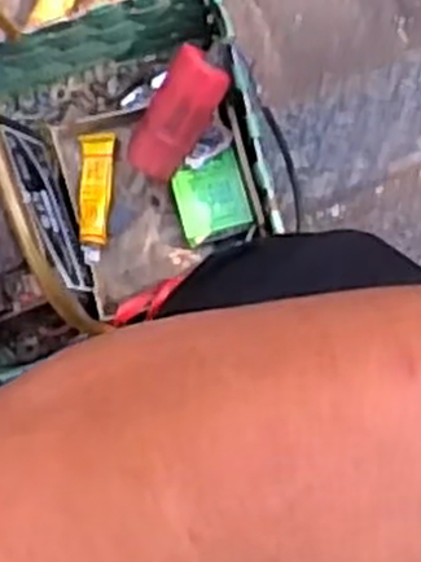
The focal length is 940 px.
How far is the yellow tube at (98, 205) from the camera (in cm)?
73.1
